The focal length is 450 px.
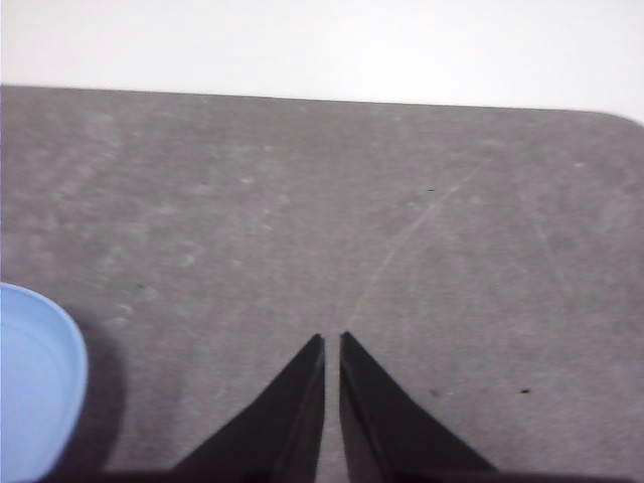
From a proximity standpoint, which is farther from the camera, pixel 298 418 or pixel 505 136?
pixel 505 136

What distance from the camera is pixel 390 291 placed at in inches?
12.97

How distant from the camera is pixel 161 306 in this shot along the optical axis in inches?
11.91

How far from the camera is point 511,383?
26.6cm

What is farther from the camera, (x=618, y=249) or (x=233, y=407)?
(x=618, y=249)

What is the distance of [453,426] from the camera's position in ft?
0.79

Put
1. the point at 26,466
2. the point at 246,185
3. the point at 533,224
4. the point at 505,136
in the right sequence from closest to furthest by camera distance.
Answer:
1. the point at 26,466
2. the point at 533,224
3. the point at 246,185
4. the point at 505,136

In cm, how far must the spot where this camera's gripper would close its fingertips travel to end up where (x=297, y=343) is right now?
16.4

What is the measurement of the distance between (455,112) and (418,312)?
0.47m

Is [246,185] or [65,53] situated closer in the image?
[246,185]

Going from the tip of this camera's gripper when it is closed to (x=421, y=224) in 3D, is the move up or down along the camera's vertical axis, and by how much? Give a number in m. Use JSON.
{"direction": "up", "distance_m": 0.043}

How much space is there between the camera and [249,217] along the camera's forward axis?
1.316ft

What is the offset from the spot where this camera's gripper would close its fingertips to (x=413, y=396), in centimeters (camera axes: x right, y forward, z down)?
(4.5, 13.1, 5.8)

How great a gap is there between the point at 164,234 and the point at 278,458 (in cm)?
33.2

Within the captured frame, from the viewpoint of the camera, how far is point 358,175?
19.23 inches

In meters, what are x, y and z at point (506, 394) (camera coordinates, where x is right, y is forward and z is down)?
(0.100, 0.259, 0.088)

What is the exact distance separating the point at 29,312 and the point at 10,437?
0.07 metres

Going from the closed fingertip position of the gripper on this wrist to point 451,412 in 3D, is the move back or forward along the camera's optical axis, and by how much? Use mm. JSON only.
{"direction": "forward", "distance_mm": 124}

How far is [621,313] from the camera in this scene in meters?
0.32

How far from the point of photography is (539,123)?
2.200 feet

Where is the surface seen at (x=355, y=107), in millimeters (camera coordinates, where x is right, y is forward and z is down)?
(39, 683, -200)

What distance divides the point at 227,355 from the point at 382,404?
0.666ft

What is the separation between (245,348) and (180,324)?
47 mm

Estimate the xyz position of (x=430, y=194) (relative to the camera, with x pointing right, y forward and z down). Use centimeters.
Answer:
(10.2, 46.0, -4.6)

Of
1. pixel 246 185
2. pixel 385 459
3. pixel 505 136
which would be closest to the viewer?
pixel 385 459

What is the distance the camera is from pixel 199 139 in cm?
54.4

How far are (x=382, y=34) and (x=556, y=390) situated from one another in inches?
21.08
